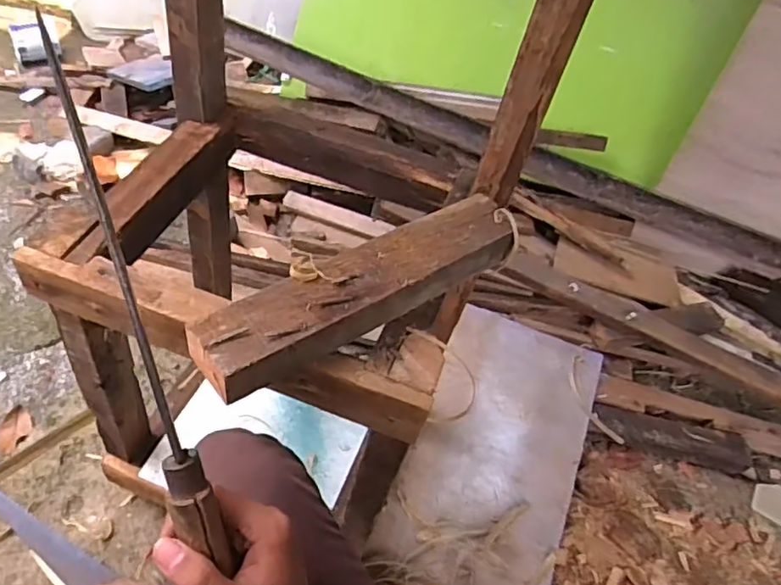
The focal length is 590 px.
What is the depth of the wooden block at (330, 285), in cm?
51.3
